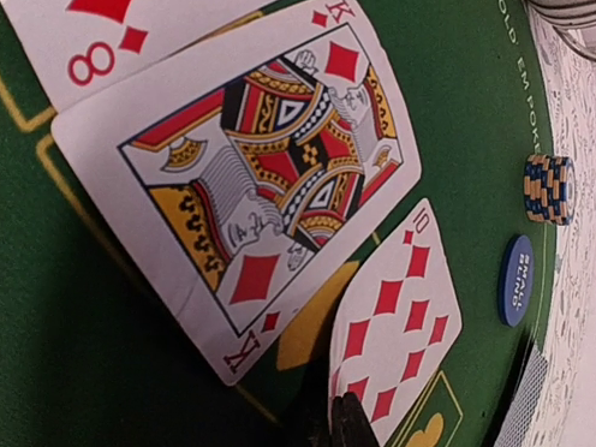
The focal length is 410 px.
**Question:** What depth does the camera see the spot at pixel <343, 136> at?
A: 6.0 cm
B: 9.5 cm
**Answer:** B

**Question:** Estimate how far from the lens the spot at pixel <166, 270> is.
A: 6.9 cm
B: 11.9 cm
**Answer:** A

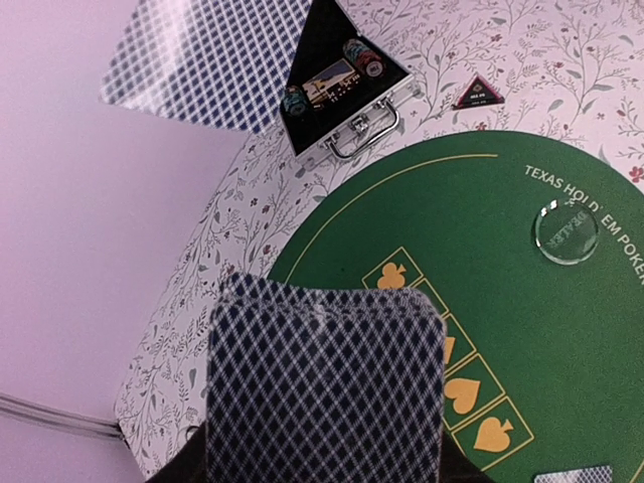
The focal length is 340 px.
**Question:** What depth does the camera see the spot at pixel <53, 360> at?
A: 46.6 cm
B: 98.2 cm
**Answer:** A

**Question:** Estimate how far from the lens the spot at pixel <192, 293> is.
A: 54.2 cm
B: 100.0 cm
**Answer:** A

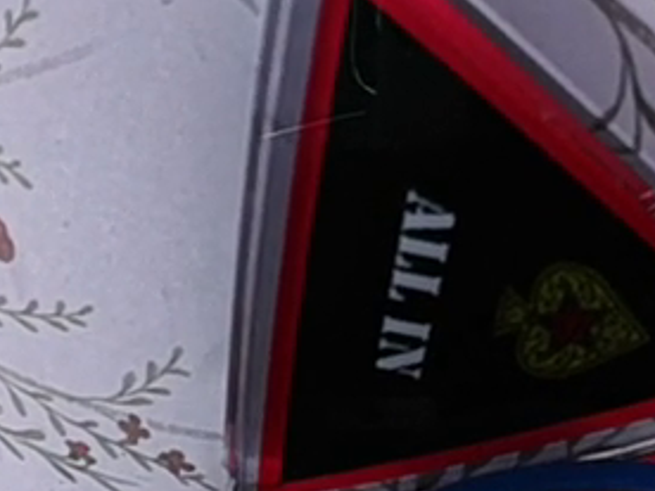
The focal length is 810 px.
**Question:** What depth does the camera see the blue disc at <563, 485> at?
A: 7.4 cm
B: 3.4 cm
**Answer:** A

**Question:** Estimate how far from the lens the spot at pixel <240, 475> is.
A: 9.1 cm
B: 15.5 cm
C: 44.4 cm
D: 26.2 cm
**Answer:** A

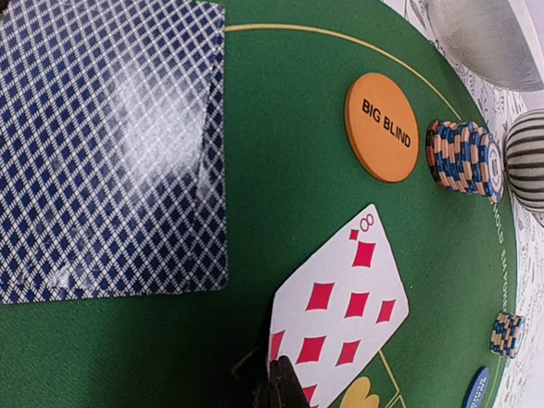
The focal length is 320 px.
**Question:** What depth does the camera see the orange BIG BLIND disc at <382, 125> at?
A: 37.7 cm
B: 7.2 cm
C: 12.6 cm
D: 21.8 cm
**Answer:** C

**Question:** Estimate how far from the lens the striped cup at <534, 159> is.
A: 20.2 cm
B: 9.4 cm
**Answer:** A

